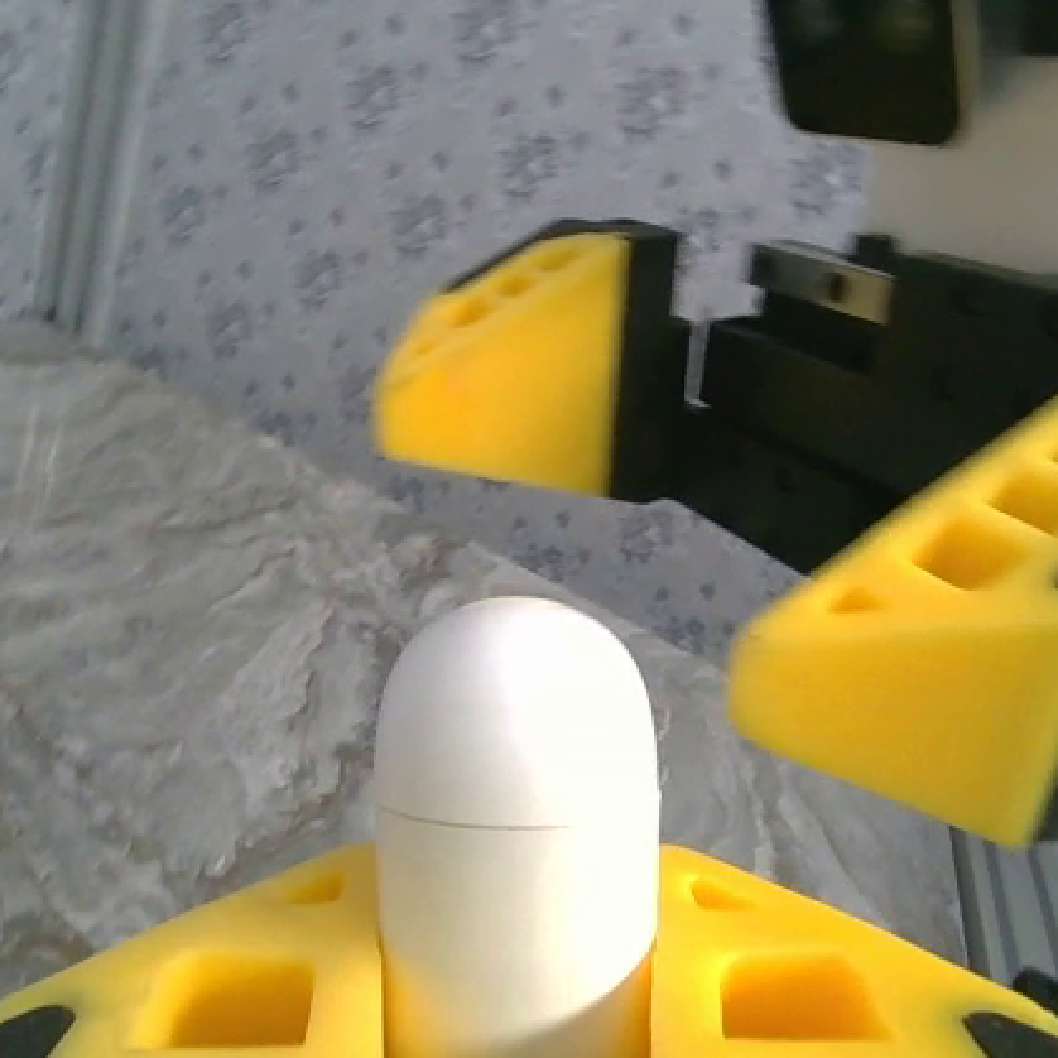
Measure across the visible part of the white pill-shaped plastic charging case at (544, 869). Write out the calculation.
Real size ≈ 2.0 cm
Edge pixels: (377, 869), (657, 869)
Size in pixels = 657 − 377 = 280 px
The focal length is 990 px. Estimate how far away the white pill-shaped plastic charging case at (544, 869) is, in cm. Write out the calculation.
Depth = focal length × real size ÷ size in pixels = 990 × 2.0 ÷ 280 = 7.1 cm
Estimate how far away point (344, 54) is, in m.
0.653
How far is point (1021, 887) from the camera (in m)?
0.564
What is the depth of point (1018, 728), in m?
0.109
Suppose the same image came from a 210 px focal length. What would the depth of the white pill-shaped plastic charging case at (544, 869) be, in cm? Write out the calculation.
Depth = focal length × real size ÷ size in pixels = 210 × 2.0 ÷ 280 = 1.5 cm
